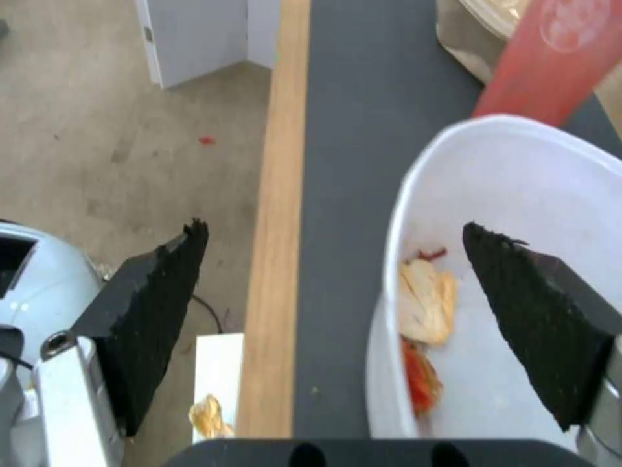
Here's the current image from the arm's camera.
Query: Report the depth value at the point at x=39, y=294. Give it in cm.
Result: 66.4cm
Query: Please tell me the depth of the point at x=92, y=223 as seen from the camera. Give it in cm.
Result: 102.5cm
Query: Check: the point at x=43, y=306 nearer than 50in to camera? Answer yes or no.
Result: yes
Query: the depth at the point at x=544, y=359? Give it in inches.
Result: 3.4in
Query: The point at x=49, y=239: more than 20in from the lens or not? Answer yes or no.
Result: yes
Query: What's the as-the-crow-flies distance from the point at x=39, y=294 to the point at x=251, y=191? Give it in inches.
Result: 26.5in
